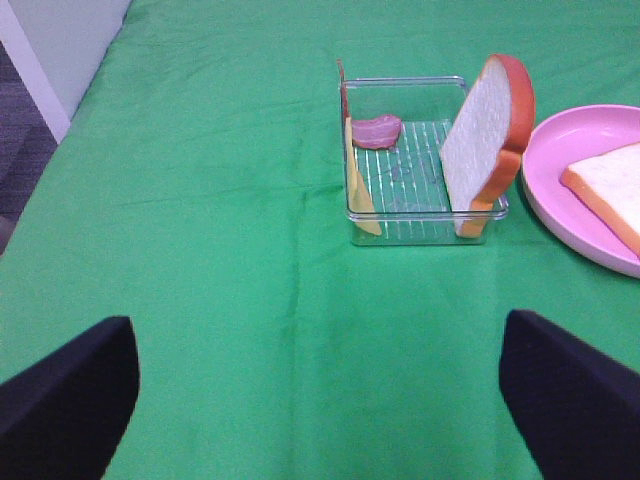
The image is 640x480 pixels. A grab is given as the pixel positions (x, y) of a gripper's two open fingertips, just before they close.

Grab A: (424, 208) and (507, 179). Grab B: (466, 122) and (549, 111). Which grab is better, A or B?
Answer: B

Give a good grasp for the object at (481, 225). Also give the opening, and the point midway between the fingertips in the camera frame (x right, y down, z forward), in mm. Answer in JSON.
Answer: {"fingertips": [[320, 177], [391, 194]], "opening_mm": 67, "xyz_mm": [34, -30, 452]}

